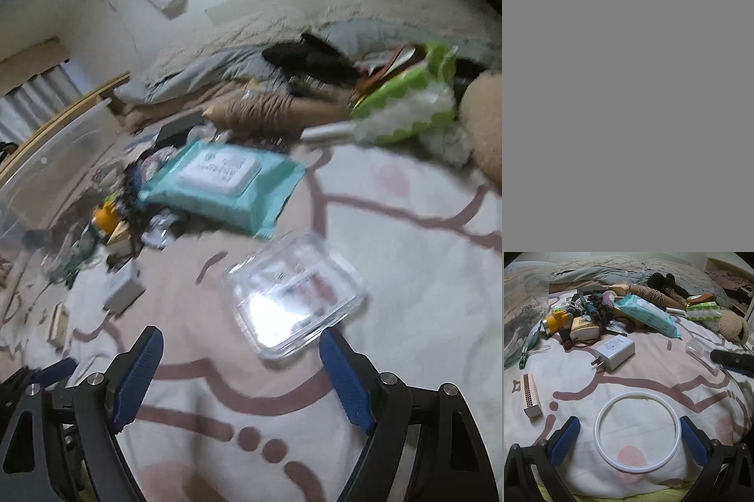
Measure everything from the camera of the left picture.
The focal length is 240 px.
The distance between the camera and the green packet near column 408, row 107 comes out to 6 in.
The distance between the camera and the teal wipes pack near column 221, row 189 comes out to 8 in.
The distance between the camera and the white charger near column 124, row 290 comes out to 8 in.
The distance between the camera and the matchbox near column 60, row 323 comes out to 8 in.
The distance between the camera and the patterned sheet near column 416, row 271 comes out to 5 in.
